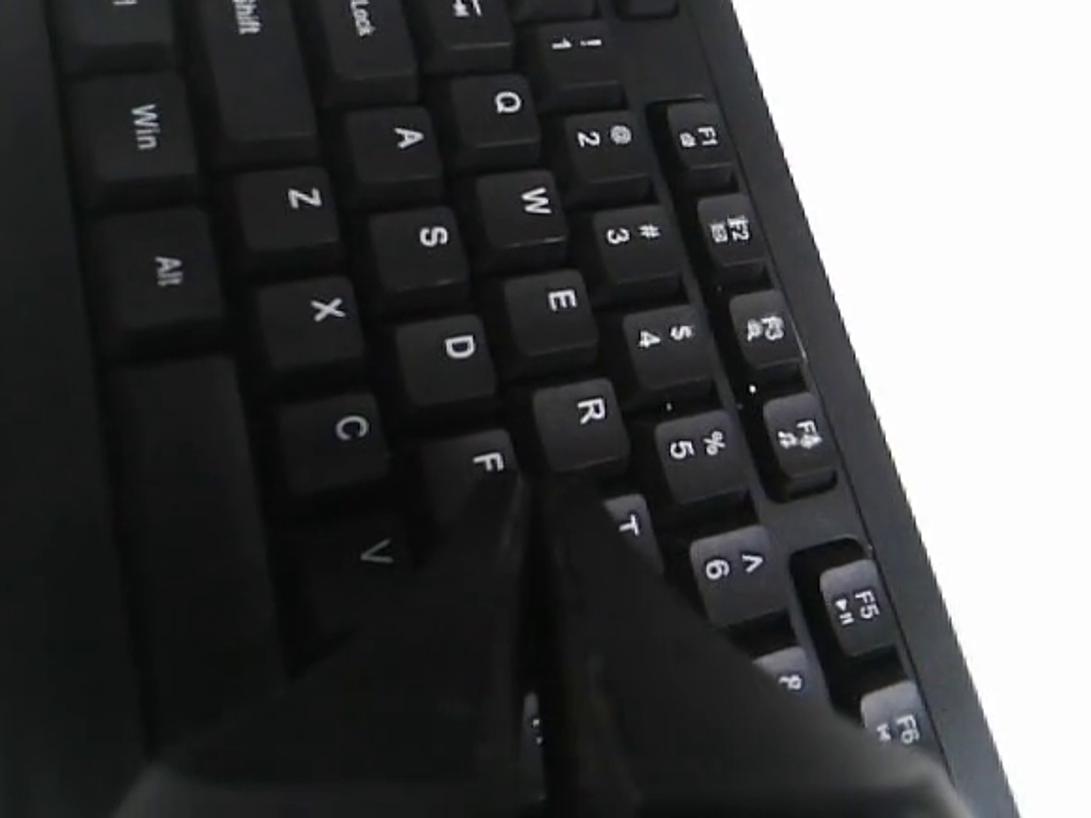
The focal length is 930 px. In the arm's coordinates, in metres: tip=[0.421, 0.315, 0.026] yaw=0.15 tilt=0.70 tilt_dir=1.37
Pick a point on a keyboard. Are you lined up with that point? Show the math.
Keyboard: pixel (355, 219)
Spot straight below the gripper: (494, 590)
Offset right in the image ≈ -0.024 m
Offset up in the image ≈ 0.058 m
Image right, in the arm's axes = (cos(yaw), sin(yaw)) = (cos(0.15), sin(0.15)) = (0.989, 0.149)
Image up, in the arm's axes = (-sin(yaw), cos(yaw)) = (-0.149, 0.989)
Move = offset right × image right + offset up × image up = -0.024 × (0.989, 0.149) + 0.058 × (-0.149, 0.989) = (-0.032, 0.054) m
Goal = tip + move = (0.421, 0.315) + (-0.032, 0.054) = (0.389, 0.369) m
Distance to move = √((-0.032)² + 0.054²) = 0.063 m
Lined up (within 0.02 m)? 0.063 ≥ 0.02, so no
